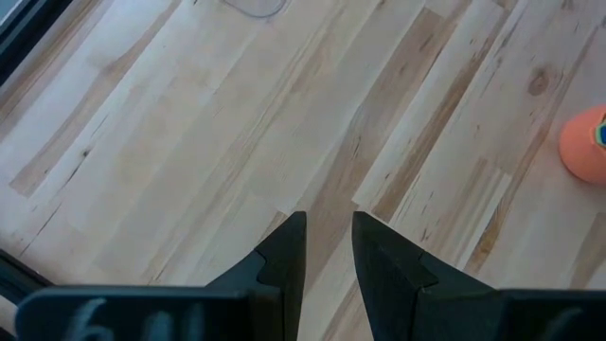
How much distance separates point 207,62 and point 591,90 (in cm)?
41.9

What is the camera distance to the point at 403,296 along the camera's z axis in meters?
0.07

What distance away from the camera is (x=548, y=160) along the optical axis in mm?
323

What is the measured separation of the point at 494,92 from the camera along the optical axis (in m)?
0.33

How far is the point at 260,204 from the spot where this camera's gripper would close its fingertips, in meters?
0.20

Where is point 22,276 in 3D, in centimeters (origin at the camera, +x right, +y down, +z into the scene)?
(-26.1, 9.5, 28.1)

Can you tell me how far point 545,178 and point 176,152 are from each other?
38.4 cm

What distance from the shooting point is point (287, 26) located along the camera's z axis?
33.1 cm

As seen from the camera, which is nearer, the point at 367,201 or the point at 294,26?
the point at 367,201

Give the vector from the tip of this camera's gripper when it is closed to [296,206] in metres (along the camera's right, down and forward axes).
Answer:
(-0.018, 0.014, 0.197)

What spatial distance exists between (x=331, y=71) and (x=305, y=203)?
142 mm

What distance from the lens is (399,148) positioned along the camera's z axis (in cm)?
31.8

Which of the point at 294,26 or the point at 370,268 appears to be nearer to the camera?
the point at 370,268

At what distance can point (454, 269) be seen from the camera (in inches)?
2.57

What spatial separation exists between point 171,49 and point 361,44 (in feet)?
0.66

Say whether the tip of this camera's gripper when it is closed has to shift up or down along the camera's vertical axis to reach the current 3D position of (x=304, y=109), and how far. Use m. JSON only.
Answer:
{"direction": "up", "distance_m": 0.085}

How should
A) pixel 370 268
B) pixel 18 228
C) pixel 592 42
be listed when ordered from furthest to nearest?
1. pixel 592 42
2. pixel 18 228
3. pixel 370 268

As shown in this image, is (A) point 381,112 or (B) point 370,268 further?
(A) point 381,112

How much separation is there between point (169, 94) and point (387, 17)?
9.80 inches

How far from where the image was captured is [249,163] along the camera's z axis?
310 mm

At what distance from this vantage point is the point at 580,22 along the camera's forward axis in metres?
0.34

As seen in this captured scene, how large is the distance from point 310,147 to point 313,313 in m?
0.16

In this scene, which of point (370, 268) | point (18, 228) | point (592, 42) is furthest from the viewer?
point (592, 42)

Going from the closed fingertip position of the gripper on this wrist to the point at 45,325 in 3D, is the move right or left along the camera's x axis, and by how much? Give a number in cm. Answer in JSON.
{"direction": "left", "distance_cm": 4.1}

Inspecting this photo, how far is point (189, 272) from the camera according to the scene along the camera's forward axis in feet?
0.96

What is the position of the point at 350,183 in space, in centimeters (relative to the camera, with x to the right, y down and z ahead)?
(4.6, 1.0, 31.1)

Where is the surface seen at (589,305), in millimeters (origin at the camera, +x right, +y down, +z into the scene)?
(34, 16, 36)
